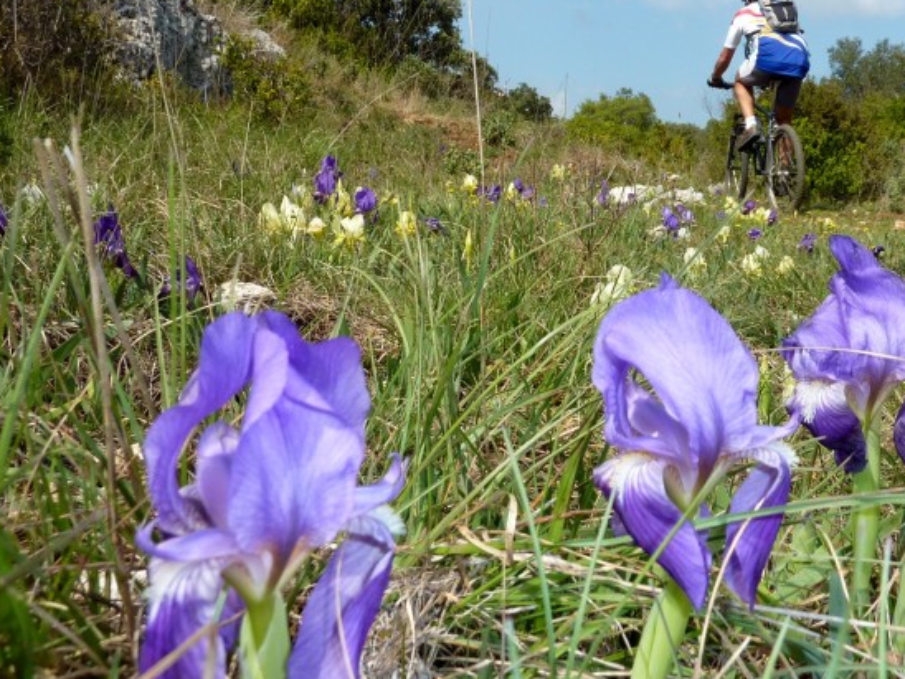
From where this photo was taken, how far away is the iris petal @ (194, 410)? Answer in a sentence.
The camera is separated from the iris petal @ (194, 410) by 236 millimeters.
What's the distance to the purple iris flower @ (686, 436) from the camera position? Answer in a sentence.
The purple iris flower @ (686, 436) sits 257 millimeters from the camera.
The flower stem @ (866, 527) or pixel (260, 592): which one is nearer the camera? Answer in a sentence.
Comparing the flower stem @ (866, 527) and pixel (260, 592), the smaller distance from the camera belongs to pixel (260, 592).
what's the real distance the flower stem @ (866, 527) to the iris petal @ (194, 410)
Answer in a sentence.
The flower stem @ (866, 527) and the iris petal @ (194, 410) sit about 159 millimeters from each other.
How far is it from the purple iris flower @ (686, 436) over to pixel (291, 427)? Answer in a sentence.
In the real scene, the purple iris flower @ (686, 436) and pixel (291, 427) are separated by 84 millimeters, point to point.
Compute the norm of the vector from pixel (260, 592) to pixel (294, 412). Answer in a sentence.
distance from pixel (260, 592) to pixel (294, 412) is roughly 37 millimeters
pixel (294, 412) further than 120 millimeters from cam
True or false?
True
